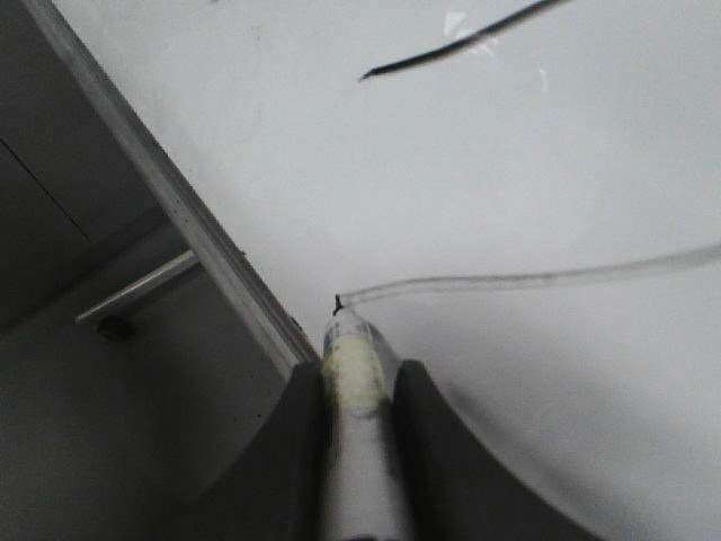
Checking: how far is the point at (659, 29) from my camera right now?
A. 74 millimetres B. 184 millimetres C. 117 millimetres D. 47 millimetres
C
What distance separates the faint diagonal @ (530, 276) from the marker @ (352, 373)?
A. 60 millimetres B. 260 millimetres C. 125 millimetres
A
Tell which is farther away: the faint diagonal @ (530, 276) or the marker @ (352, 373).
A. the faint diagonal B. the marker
A
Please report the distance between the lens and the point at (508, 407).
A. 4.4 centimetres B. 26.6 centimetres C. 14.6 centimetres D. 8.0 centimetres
C
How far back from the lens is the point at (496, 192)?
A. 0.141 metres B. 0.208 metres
A
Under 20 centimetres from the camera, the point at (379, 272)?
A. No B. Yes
B
